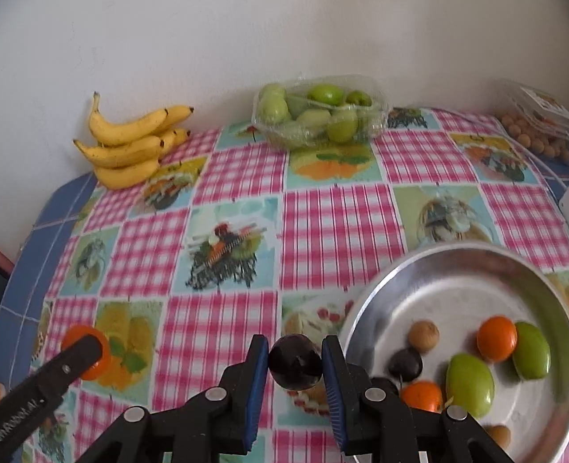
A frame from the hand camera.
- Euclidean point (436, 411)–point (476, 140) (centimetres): 38.4
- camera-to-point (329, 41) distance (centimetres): 34.9
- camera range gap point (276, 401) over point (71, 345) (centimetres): 6.8
